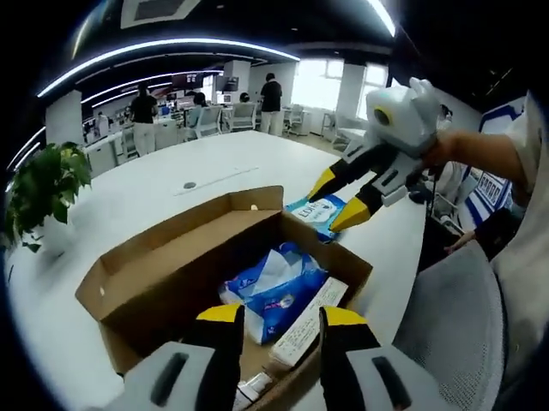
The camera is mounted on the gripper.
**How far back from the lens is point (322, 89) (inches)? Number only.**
146.3

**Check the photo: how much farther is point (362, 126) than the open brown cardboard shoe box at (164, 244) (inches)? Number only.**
123.0

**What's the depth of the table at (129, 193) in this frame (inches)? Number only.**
16.7

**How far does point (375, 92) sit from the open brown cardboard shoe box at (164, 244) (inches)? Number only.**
14.9

